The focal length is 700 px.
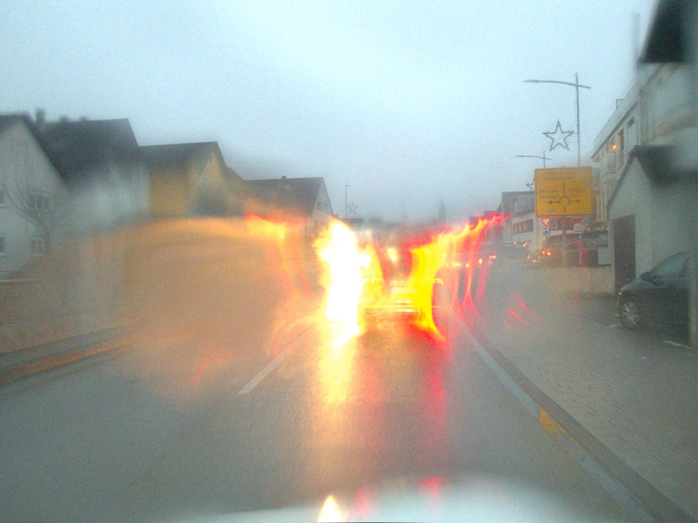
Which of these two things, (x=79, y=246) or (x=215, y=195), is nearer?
(x=79, y=246)

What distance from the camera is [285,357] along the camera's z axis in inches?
426

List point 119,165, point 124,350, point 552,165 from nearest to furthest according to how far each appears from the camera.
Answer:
1. point 124,350
2. point 552,165
3. point 119,165

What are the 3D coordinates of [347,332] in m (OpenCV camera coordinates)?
(-0.02, 1.34, 13.86)

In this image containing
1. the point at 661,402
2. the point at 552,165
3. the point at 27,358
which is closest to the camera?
the point at 661,402

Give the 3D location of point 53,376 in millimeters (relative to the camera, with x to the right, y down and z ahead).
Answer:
(-4118, 1533, 9963)

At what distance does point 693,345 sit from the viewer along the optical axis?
10.3 metres

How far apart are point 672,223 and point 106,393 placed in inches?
575

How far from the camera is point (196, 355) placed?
11442mm

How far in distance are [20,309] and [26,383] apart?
7.77ft

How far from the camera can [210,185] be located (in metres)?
71.6

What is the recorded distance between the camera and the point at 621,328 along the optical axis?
1276cm

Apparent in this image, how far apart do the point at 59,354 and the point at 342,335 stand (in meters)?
4.87

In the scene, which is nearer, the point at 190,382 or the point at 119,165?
the point at 190,382

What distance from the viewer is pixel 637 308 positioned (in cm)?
1261

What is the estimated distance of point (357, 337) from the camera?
13174 millimetres

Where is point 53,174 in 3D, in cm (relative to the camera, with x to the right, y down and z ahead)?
(-1969, -552, 4747)

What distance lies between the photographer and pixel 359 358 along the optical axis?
10616mm

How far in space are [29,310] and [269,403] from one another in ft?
19.6

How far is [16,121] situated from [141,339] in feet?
115

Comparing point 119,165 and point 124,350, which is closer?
point 124,350

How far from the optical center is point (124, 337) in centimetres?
1322

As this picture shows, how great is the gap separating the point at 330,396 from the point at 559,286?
50.9ft
